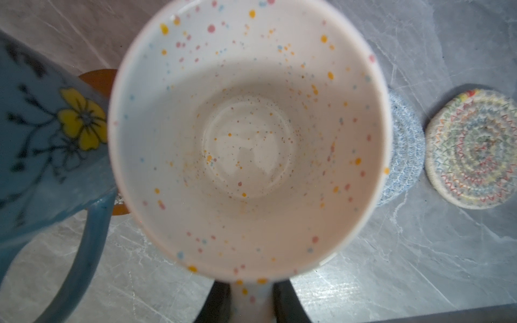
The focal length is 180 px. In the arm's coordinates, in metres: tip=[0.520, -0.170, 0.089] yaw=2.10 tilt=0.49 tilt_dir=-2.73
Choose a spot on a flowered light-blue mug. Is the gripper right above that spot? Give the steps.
Flowered light-blue mug: pixel (42, 140)
Going straight down, the gripper lands at: (250, 263)
Offset right in the picture ≈ -0.069 m
Offset up in the picture ≈ 0.055 m
Picture right, in the arm's axes = (cos(yaw), sin(yaw)) = (cos(2.10), sin(2.10)) = (-0.505, 0.863)
Picture up, in the arm's axes = (-sin(yaw), cos(yaw)) = (-0.863, -0.505)
Move = offset right * picture right + offset up * picture up = -0.069 * (-0.505, 0.863) + 0.055 * (-0.863, -0.505) = (-0.013, -0.087) m
New position = tip + move = (0.520, -0.170) + (-0.013, -0.087) = (0.507, -0.257) m
Distance to move = sqrt((-0.013)^2 + (-0.087)^2) = 0.088 m
Lined up (within 0.02 m)? 0.088 >= 0.02, so no
